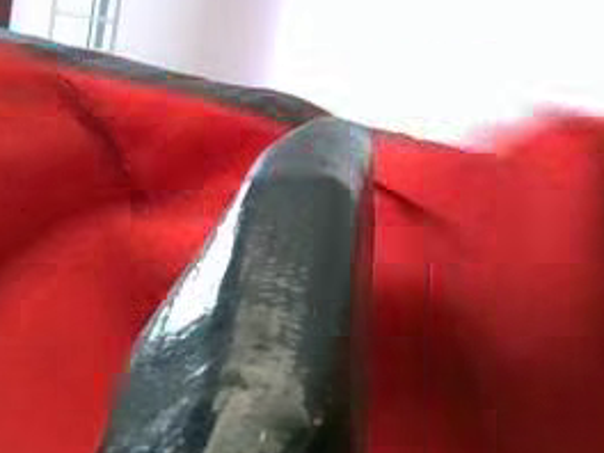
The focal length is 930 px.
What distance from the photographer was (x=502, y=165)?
9.6cm

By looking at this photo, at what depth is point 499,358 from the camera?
95 mm

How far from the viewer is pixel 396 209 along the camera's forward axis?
0.106 metres

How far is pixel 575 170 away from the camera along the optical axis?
0.089 meters

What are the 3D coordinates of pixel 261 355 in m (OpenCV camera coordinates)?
(-0.003, 0.008, 0.060)

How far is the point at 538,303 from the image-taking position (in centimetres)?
9.1

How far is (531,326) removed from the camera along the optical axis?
0.092 m

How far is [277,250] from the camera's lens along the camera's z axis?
0.066 m

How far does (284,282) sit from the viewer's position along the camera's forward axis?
6.4 cm

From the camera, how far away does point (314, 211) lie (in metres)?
0.070
